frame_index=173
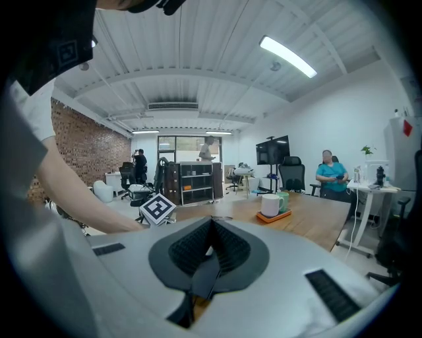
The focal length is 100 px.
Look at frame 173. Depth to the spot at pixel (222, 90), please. 7.2 ft.
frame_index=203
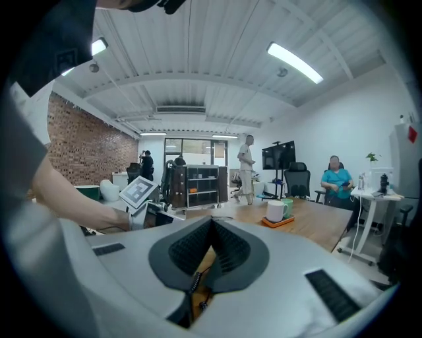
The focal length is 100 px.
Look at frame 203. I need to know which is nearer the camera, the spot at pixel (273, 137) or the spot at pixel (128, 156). The spot at pixel (273, 137).
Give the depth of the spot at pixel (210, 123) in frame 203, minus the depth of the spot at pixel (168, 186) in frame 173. 5.7 ft.
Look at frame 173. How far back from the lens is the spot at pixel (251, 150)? 12.8 ft.
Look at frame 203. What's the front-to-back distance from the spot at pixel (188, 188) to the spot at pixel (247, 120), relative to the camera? 5.1 ft.
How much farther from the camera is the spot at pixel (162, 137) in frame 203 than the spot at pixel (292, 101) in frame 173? 7.1 ft.
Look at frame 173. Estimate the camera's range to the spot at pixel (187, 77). 4.9 ft.
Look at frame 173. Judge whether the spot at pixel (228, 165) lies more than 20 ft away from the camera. No.
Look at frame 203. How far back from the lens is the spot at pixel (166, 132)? 13.5 ft.
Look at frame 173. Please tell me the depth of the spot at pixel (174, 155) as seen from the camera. 13.7 ft.
